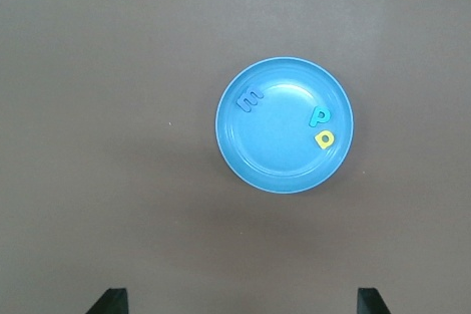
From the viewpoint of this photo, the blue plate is 587 millimetres away.
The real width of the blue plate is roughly 199 millimetres.
